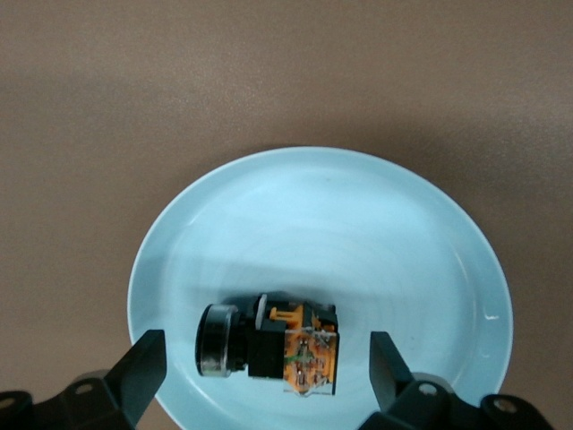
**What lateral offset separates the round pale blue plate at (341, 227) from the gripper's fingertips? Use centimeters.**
3.6 cm to the right

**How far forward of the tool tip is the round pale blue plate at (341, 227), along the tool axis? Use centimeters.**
0.9 cm

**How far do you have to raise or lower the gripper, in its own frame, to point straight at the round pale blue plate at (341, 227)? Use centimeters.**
5.7 cm up

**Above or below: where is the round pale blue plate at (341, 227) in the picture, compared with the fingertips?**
above

